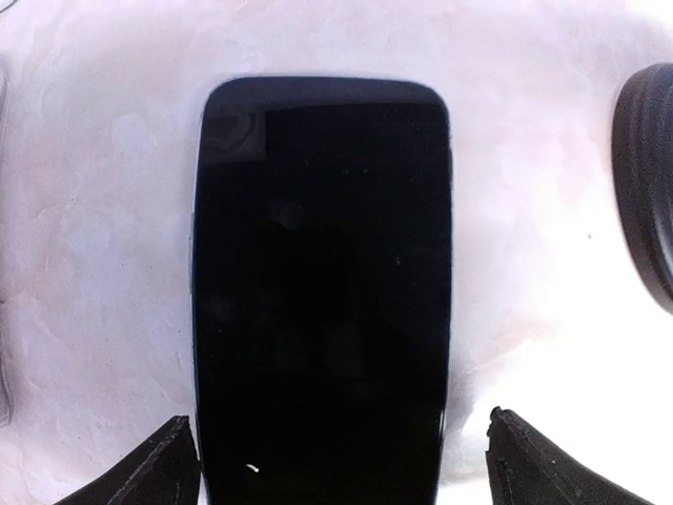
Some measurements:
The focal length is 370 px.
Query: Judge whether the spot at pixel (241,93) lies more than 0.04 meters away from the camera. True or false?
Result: true
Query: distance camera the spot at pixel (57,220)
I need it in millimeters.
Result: 100 millimeters
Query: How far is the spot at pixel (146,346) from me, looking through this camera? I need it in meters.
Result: 0.102 meters
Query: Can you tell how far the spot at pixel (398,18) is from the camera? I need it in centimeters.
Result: 10.5 centimeters
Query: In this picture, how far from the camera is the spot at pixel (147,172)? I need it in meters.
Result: 0.102 meters
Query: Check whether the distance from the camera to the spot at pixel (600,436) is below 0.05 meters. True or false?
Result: false
